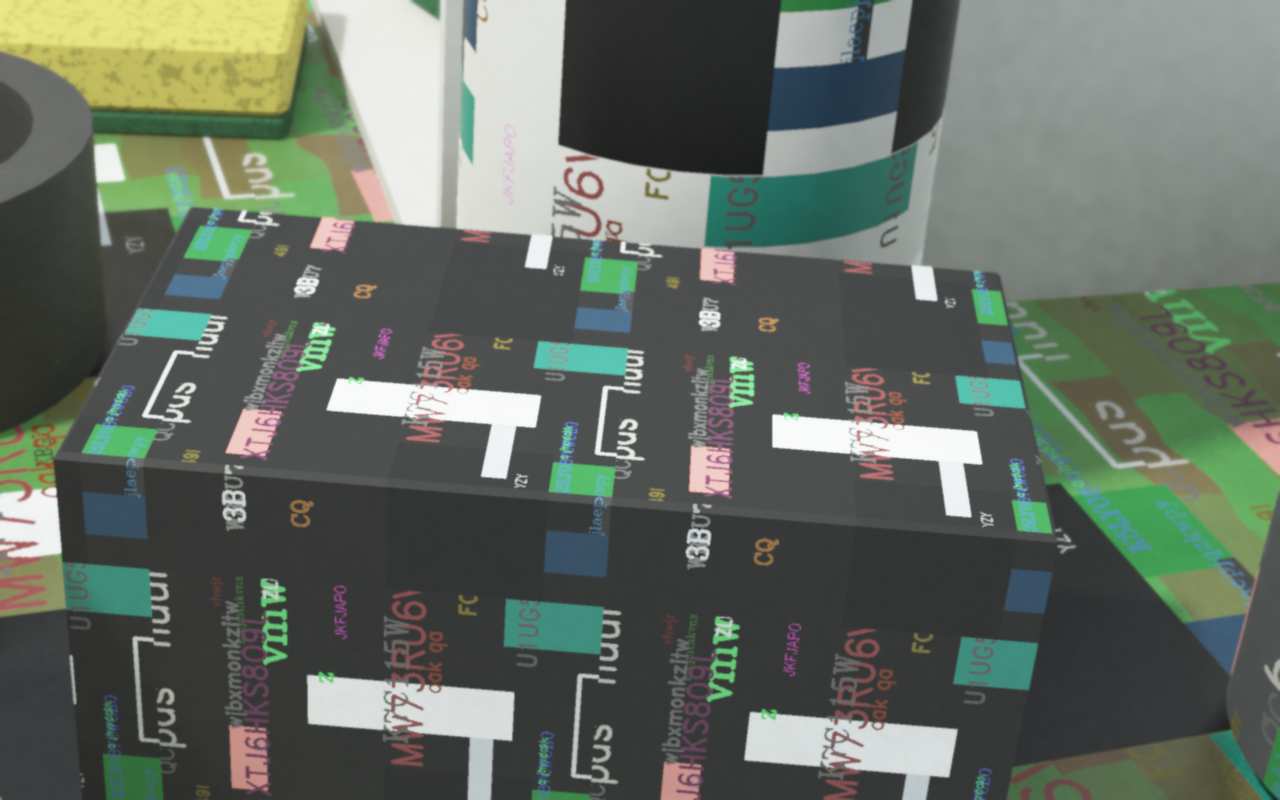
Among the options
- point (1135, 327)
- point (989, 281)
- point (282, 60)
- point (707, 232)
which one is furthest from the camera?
point (282, 60)

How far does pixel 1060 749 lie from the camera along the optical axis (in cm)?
35.2

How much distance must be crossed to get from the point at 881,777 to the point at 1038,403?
0.592 feet

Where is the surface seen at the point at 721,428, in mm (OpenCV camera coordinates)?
(11, 4, 282)

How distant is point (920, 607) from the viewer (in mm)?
271

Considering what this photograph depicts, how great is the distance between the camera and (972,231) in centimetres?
47.9

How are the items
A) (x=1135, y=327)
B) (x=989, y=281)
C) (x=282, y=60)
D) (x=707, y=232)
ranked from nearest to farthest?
(x=989, y=281)
(x=707, y=232)
(x=1135, y=327)
(x=282, y=60)

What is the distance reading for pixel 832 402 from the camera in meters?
0.290

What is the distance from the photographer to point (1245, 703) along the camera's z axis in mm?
344

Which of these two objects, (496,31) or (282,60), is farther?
(282,60)

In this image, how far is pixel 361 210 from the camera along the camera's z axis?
1.672 feet

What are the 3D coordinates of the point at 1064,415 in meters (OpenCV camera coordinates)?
(0.090, 0.003, 0.448)

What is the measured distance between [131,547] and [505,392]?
53mm

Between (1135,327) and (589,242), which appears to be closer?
(589,242)

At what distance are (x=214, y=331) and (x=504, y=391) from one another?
0.043m

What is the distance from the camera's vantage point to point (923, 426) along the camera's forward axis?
28.6 centimetres

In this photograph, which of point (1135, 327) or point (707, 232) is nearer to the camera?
point (707, 232)

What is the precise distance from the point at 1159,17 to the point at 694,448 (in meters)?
0.232

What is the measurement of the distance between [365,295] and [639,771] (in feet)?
0.260

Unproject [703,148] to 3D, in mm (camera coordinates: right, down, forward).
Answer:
(10, -41, 347)

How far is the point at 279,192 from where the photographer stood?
0.515 meters

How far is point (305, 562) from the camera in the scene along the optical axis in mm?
273

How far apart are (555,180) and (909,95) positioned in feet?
0.202
